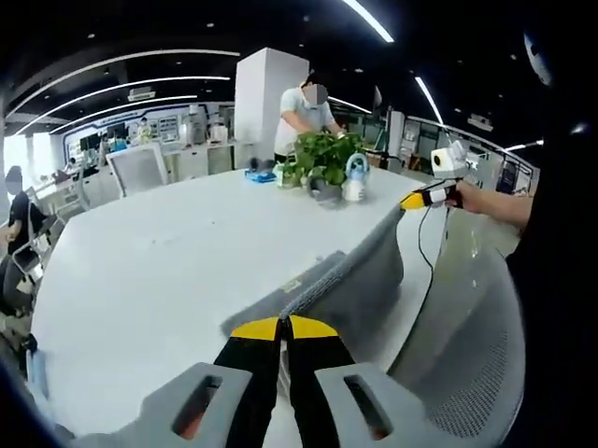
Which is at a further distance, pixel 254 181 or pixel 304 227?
pixel 254 181

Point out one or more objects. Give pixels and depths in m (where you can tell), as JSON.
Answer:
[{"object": "potted plant", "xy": [322, 161], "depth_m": 0.793}, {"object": "grey towel", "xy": [359, 280]}, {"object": "white counter", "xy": [159, 272], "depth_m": 0.377}, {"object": "spray bottle", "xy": [355, 178], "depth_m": 0.781}]

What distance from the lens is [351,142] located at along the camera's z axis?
0.767 meters

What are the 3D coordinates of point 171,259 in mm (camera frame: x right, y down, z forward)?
(-297, 80, 419)

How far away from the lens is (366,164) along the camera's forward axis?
2.611 ft

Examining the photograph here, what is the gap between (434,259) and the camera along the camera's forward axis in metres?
0.478

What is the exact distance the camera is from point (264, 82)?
2.745 m

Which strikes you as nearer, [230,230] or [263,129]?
[230,230]

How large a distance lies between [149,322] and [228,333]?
0.158 meters

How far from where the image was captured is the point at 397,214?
1.066ft

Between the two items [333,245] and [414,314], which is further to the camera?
[333,245]

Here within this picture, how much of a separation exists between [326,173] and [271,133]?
114.23 inches

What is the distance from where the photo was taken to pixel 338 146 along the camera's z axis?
0.746 m

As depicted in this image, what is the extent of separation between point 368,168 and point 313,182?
266 mm

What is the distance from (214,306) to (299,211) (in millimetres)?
464

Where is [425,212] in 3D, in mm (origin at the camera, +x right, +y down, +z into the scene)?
(662, -74, 817)

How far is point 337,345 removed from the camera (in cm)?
7.4

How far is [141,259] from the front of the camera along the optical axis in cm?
40.4
